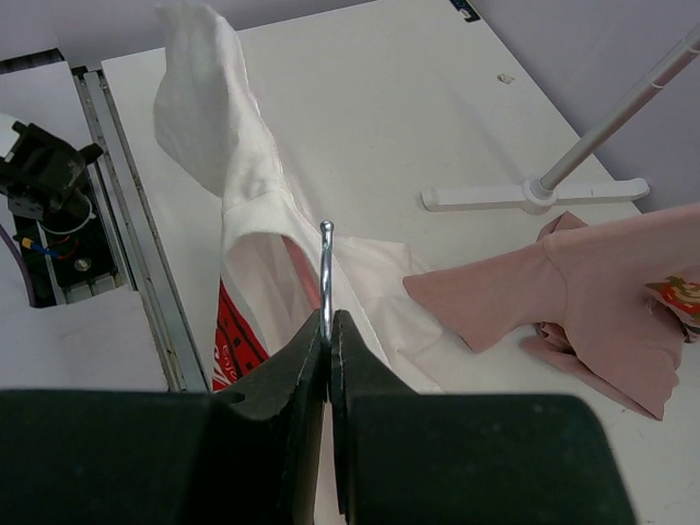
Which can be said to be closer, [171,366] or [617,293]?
[617,293]

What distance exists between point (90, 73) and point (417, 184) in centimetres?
56.7

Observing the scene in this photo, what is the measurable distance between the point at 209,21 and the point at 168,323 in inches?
15.84

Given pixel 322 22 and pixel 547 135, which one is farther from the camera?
pixel 322 22

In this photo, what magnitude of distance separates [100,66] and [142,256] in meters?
0.38

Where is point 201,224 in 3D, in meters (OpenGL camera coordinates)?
(-0.207, 0.062, -0.595)

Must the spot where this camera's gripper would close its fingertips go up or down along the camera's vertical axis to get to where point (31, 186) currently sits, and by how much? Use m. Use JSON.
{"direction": "up", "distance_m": 0.104}

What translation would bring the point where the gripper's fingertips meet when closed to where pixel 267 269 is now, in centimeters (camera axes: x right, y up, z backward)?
(-3.3, 1.6, -5.3)

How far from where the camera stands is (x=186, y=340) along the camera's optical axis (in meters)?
0.53

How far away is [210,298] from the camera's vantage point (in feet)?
1.82

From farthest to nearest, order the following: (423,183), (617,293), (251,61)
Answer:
(251,61), (423,183), (617,293)

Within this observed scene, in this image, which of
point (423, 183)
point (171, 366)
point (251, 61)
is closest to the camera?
point (171, 366)

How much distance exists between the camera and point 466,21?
0.83 m

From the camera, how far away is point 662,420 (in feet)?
1.77

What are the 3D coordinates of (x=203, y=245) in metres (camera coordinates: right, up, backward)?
(-0.199, 0.032, -0.582)

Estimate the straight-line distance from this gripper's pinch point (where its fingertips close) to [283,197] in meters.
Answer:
0.08

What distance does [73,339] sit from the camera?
51.4cm

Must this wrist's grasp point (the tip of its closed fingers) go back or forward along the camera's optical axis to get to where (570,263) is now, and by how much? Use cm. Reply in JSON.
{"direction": "forward", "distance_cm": 21.2}

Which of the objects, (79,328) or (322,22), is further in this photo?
(322,22)

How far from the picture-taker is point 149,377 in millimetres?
505

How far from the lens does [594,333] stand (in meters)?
0.50

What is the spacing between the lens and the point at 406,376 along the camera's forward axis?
1.636 feet

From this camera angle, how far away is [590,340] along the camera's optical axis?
50.6 cm

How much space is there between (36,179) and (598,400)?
0.71 metres

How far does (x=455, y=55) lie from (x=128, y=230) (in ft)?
2.10

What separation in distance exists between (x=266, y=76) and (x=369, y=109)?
0.18 metres

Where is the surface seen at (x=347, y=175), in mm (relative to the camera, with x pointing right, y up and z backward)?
(-5, 142, -654)
